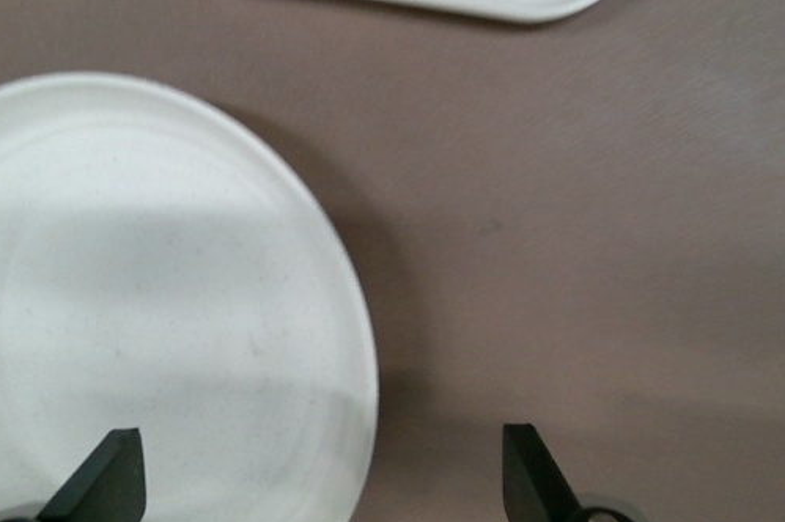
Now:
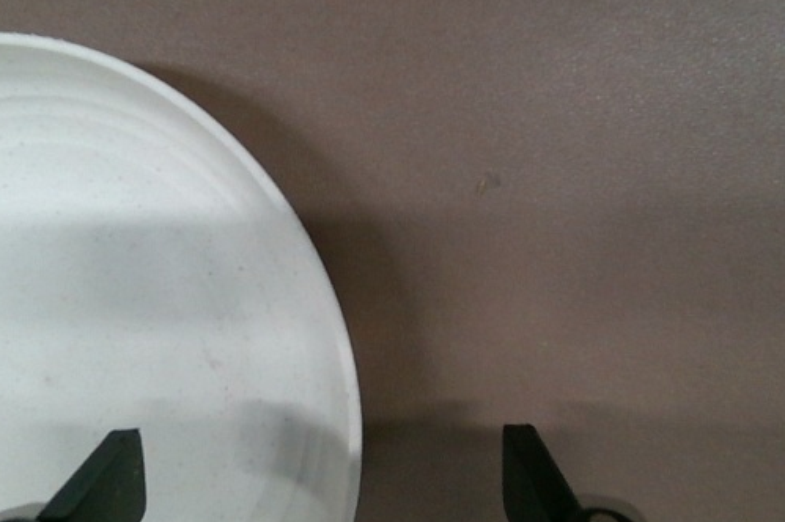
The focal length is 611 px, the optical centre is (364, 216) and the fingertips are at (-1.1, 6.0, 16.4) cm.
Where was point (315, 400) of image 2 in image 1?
[339, 388]
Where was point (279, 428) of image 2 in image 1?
[306, 408]
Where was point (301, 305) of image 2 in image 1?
[334, 311]
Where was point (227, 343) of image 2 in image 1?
[269, 336]
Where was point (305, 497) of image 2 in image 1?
[324, 464]
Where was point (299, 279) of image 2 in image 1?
[335, 290]
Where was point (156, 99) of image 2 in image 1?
[231, 137]
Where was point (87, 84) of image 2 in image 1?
[175, 119]
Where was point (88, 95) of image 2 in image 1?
[176, 127]
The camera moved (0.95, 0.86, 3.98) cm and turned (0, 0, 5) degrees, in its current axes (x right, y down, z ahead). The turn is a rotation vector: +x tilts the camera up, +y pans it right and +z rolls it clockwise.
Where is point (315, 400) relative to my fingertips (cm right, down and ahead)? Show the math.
In image 1: (339, 388)
Lens distortion: small
With the camera's turn undone = (339, 388) rotated by (0, 0, -5) degrees = (354, 390)
Parallax in x = 354 - 315 = 39 px
Pixels from centre = 354 - 364 = -10 px
Depth = (focal length · move right - pixels from centre · move ahead) / parallax = (611 · 0.95 - (-10) · 3.98) / 39 = (580.45 - (-39.8)) / 39 = 620.25 / 39 = 15.9 cm
Right of the camera = (x - centre x) · depth / focal length = (315 - 364) · 15.9 / 611 = -1.3 cm
Down from the camera = (y - centre y) · depth / focal length = (400 - 216) · 15.9 / 611 = 4.8 cm
From the fingertips = (right, down, depth) - fingertips = (-1.3, 4.8, 15.9) - (-1.1, 6.0, 16.4) = (-0.2, -1.2, -0.5) cm
Between the fingers? maybe
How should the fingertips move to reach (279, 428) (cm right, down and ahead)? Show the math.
In image 1: (306, 408)
Lens distortion: small
With the camera's turn undone = (306, 408) rotated by (0, 0, -5) degrees = (323, 412)
Parallax in x = 323 - 279 = 44 px
Pixels from centre = 323 - 364 = -41 px
Depth = (focal length · move right - pixels from centre · move ahead) / parallax = (611 · 0.95 - (-41) · 3.98) / 44 = (580.45 - (-163.18)) / 44 = 743.63 / 44 = 16.9 cm
Right of the camera = (x - centre x) · depth / focal length = (279 - 364) · 16.9 / 611 = -2.4 cm
Down from the camera = (y - centre y) · depth / focal length = (428 - 216) · 16.9 / 611 = 5.9 cm
From the fingertips = (right, down, depth) - fingertips = (-2.4, 5.9, 16.9) - (-1.1, 6.0, 16.4) = (-1.3, -0.1, 0.5) cm
Between the fingers? maybe
